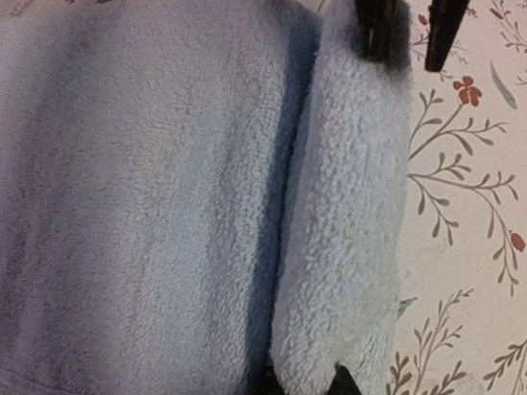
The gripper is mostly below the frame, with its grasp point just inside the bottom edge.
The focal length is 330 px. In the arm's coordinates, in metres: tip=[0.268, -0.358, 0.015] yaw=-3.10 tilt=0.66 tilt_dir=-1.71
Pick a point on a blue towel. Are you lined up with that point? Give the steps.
Blue towel: pixel (163, 212)
Where the gripper would land if lowered vertically: (305, 378)
Gap right in the picture ≈ -0.045 m
Gap up in the picture ≈ 0.053 m
Picture right, in the arm's axes = (cos(yaw), sin(yaw)) = (cos(-3.10), sin(-3.10)) = (-0.999, -0.042)
Picture up, in the arm's axes = (-sin(yaw), cos(yaw)) = (0.042, -0.999)
Move = gap right × picture right + gap up × picture up = -0.045 × (-0.999, -0.042) + 0.053 × (0.042, -0.999) = (0.047, -0.051) m
Target = tip + move = (0.268, -0.358) + (0.047, -0.051) = (0.315, -0.409) m
Length of the move = √(0.047² + (-0.051)²) = 0.069 m
Lined up (within 0.02 m)? 0.069 ≥ 0.02, so no
